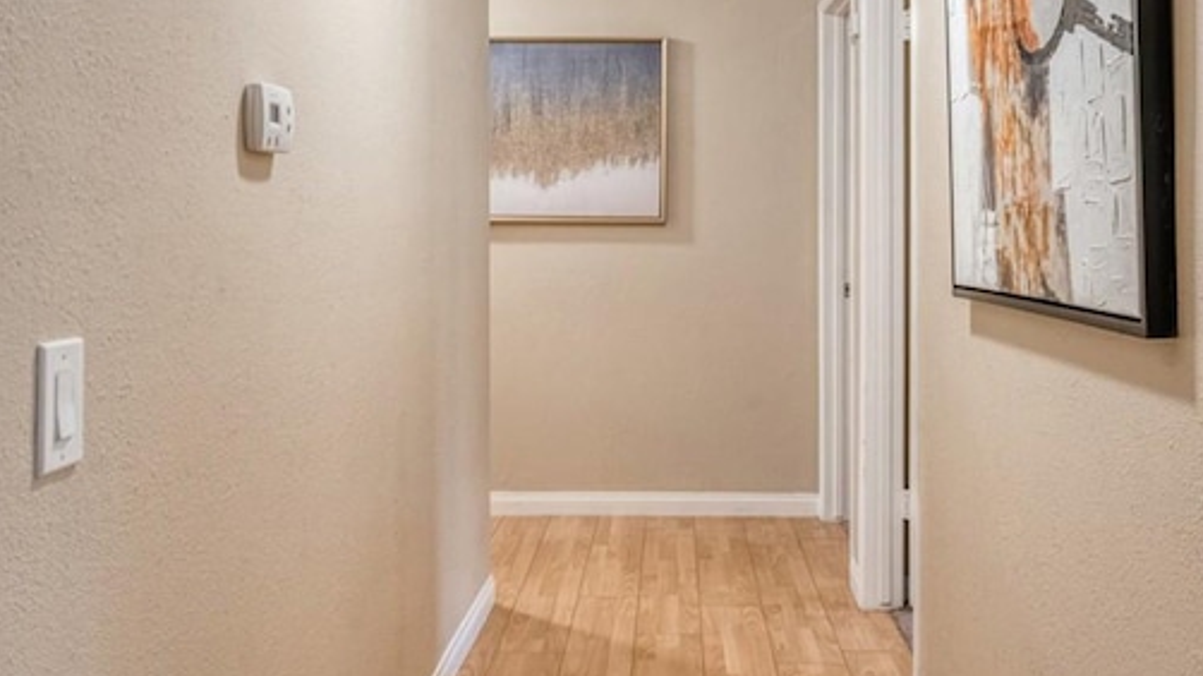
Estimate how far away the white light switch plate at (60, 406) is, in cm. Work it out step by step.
Endpoints: (60, 339), (59, 472)
Actual span ≈ 12.6 cm
Span in the image = √((60 − 59)² + (472 − 339)²) = 133 px
Focal length ≈ 980 px
Distance from the camera = focal length × actual span / span in the image = 980 × 12.6 / 133 = 92.8 cm
